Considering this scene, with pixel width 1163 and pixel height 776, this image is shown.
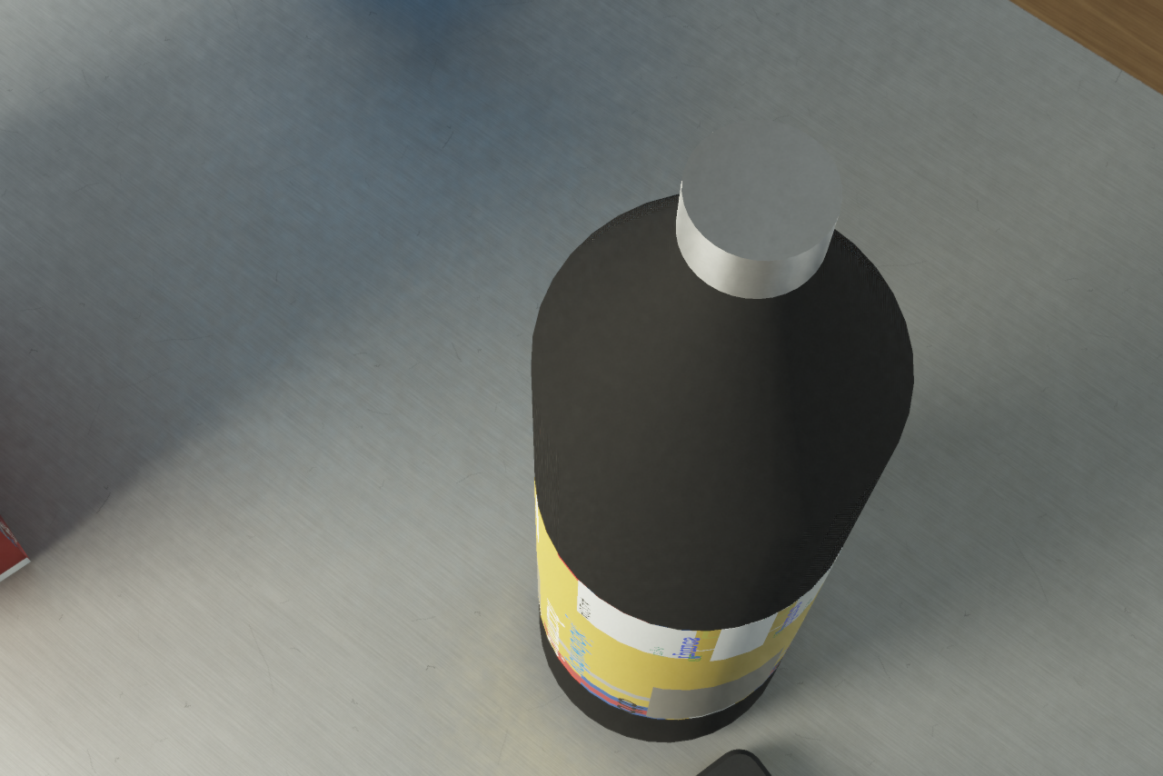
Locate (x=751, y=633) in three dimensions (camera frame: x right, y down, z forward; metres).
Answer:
(0.046, 0.066, 0.448)

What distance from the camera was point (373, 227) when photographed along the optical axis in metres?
0.655

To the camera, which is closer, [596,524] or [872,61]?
[596,524]

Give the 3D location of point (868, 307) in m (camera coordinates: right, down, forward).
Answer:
(0.061, -0.017, 0.354)

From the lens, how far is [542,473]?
1.344ft

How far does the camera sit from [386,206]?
65.9cm

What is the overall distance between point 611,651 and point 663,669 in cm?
1.6

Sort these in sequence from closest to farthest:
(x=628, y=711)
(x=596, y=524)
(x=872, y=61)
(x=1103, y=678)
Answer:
(x=596, y=524) → (x=628, y=711) → (x=1103, y=678) → (x=872, y=61)

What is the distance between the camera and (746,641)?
45.5 cm

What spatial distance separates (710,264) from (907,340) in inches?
3.41

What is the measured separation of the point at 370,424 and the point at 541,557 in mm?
157

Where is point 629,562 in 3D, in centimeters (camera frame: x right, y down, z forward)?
(1.1, 4.1, 39.5)

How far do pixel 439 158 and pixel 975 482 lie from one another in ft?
0.805

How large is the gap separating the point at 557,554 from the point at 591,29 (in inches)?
12.40

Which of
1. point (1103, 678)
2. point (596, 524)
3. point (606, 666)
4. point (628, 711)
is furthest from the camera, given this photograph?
point (1103, 678)

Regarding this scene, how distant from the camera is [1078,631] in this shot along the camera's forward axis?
596 mm

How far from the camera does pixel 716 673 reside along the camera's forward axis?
0.484m

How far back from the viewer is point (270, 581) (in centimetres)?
59.9

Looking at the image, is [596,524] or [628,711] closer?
[596,524]

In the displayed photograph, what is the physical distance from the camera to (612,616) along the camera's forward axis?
0.446 meters

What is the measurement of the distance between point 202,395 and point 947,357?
11.18 inches

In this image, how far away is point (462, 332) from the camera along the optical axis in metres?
0.638
